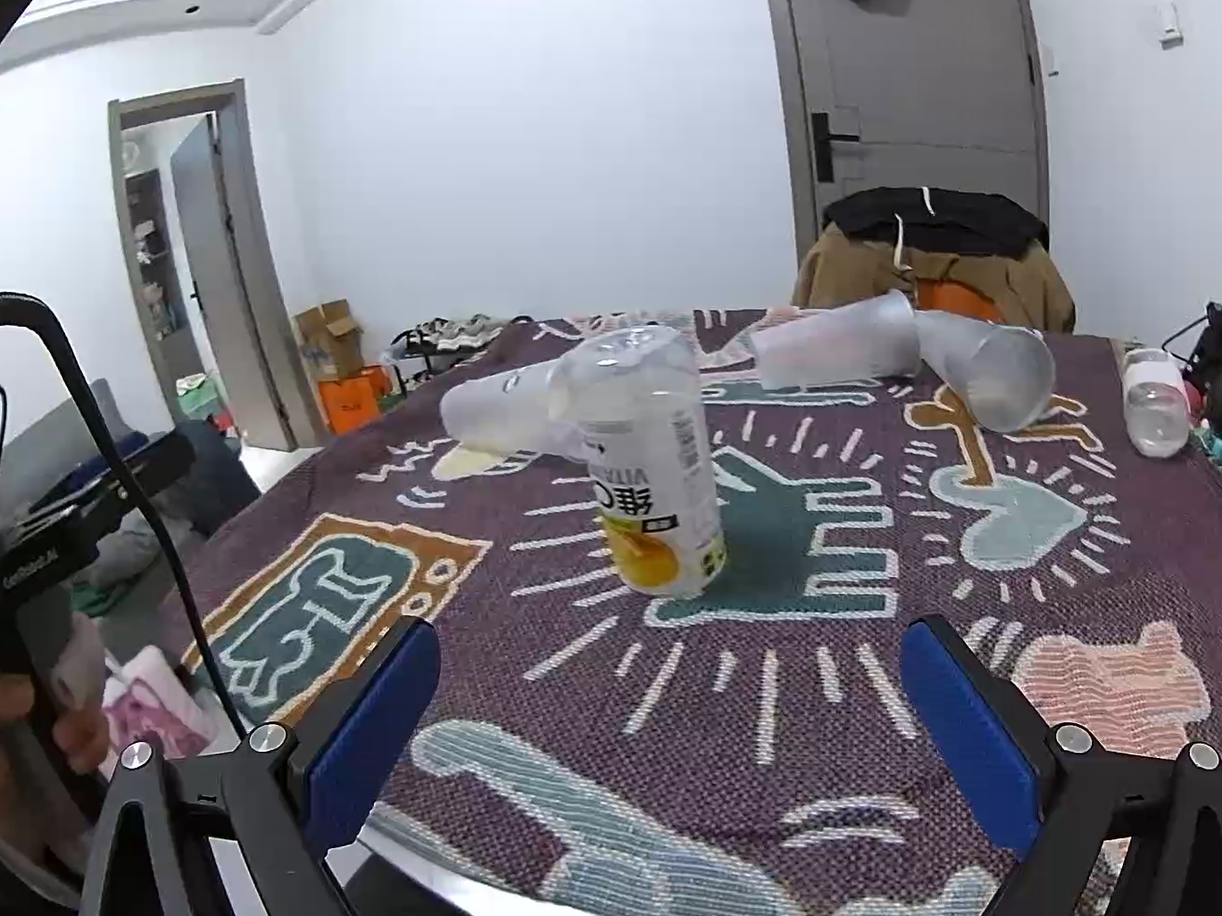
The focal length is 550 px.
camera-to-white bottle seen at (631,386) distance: 238 mm
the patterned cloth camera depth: 197 mm
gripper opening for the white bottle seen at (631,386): 58 mm
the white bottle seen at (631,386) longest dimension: 136 mm
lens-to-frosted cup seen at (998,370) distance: 369 mm
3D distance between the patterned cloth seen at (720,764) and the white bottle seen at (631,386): 164 mm
